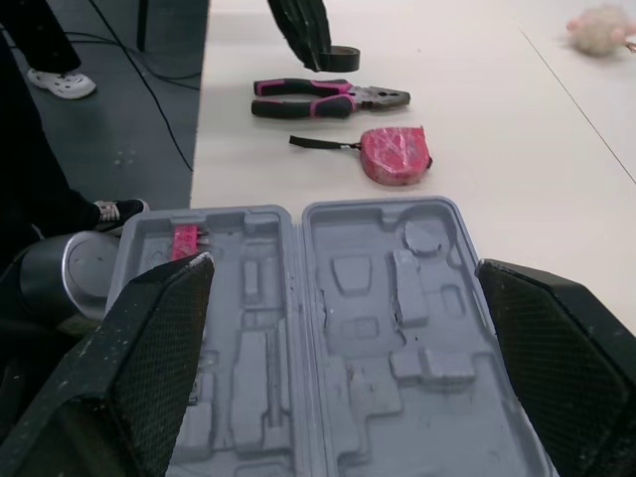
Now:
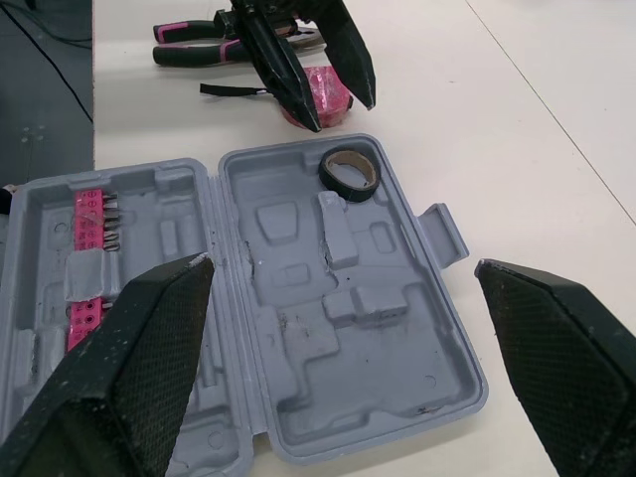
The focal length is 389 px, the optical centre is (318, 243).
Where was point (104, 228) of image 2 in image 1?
hidden
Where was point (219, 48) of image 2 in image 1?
[310, 104]
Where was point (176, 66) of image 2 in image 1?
[270, 117]
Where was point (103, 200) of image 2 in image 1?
[197, 235]
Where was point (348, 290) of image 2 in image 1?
[415, 350]
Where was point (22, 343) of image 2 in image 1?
hidden
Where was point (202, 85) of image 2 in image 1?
[291, 137]
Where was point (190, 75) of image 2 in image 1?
[282, 126]
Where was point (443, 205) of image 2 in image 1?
hidden
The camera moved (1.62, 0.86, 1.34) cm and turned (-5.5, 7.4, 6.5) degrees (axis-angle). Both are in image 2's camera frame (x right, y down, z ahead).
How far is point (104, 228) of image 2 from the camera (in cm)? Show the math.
Same point in image 1: hidden, so can't triangulate
Depth by eye ≈ 24.1 cm
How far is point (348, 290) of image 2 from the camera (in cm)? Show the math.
Same point in image 1: (415, 350)
Lens distortion: small
Corrected for the turn = (415, 350) rotated by (5.5, -7.4, -6.5) degrees = (371, 300)
Disparity in x = 371 − 348 = 23 px
Pixels from centre = 371 − 318 = 53 px
Depth = (focal length × move right − pixels from centre × move ahead) / disparity = (389 × 1.62 − 53 × 1.34) / 23 = (630.18 − 71.02) / 23 = 559.16 / 23 = 24.3 cm
